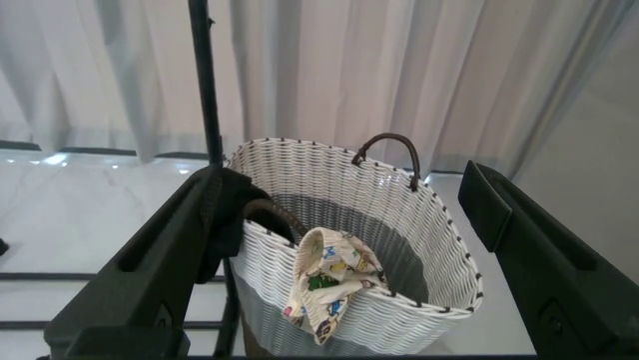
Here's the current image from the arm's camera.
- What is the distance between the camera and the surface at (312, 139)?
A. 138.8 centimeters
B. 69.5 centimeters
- A
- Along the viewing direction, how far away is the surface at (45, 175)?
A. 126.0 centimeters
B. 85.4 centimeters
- A
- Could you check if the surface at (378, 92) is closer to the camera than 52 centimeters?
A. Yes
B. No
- B
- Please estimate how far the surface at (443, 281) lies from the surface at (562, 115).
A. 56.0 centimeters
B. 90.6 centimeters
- B
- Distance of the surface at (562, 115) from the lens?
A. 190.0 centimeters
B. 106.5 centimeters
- B
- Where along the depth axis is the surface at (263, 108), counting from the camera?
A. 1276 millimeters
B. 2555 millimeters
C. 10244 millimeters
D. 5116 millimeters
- A
